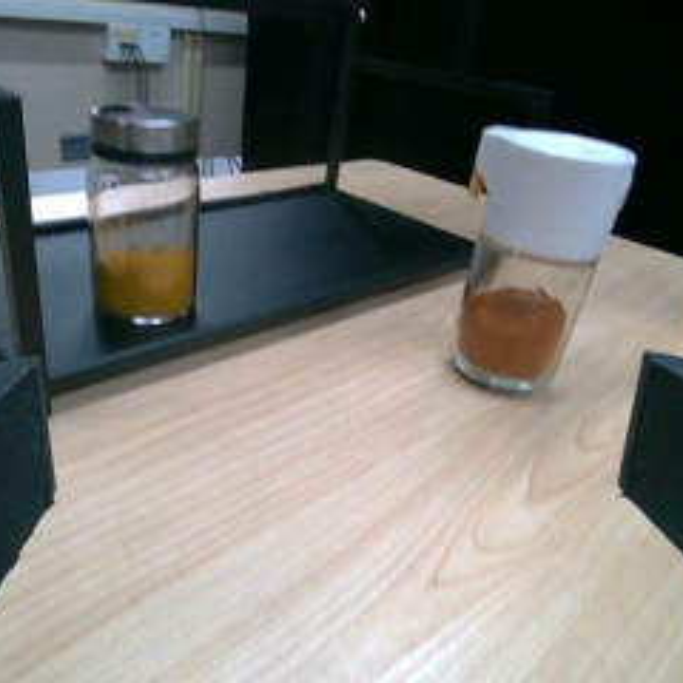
Would a ruler show the metal lid as wider than 1 centimetre? Yes or no?
Yes
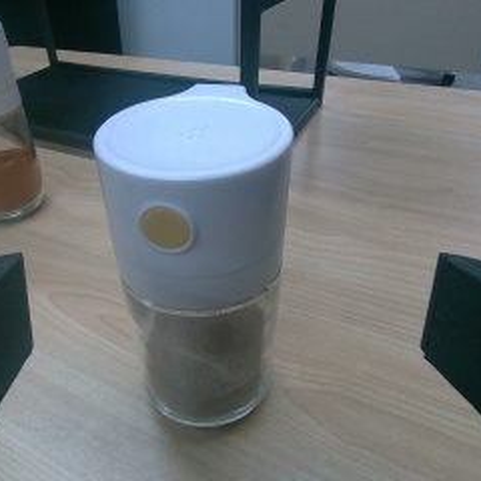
Would a ruler show the white-capped jar as wider than 2 centimetres? Yes or no?
Yes
